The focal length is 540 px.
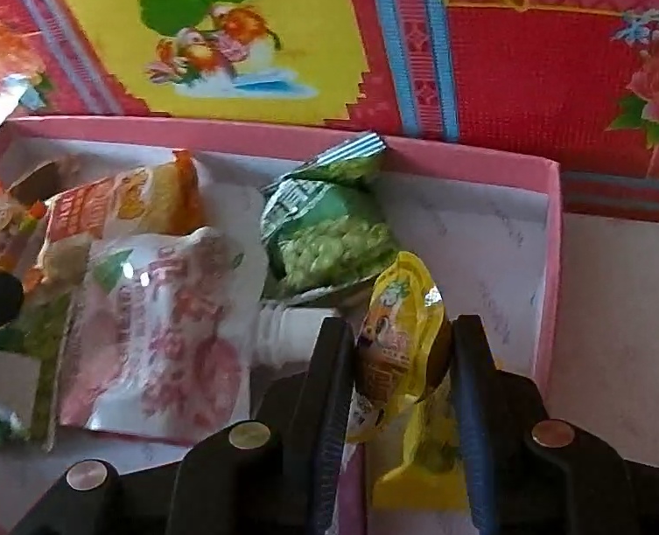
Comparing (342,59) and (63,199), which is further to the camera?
(63,199)

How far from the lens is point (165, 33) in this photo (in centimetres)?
16.6

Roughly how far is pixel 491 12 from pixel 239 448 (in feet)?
0.377

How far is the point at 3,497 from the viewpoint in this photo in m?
0.176

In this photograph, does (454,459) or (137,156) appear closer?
(454,459)

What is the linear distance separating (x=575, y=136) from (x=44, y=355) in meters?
0.191

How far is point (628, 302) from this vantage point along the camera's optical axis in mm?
155

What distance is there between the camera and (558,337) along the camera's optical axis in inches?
6.18

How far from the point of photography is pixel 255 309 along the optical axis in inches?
6.40

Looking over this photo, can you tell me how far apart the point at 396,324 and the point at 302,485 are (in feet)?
0.149

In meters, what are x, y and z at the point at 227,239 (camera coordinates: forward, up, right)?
(0.174, 0.008, -0.034)

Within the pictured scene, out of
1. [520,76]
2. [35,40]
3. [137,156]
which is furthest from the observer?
[137,156]

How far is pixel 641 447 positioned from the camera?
133mm

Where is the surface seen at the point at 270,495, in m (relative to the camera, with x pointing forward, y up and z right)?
(0.074, -0.034, -0.009)

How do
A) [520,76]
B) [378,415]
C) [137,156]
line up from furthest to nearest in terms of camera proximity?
[137,156], [520,76], [378,415]

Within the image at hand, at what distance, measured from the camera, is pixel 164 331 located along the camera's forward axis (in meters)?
0.153

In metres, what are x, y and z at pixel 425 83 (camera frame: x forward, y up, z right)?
(0.151, 0.054, 0.028)

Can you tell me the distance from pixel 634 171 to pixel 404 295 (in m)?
0.098

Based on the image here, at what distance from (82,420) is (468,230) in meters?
0.142

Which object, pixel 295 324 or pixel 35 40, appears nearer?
pixel 295 324

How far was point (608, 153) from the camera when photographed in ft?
0.490

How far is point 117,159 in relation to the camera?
23.5 centimetres

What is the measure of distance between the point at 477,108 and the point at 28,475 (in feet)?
0.700
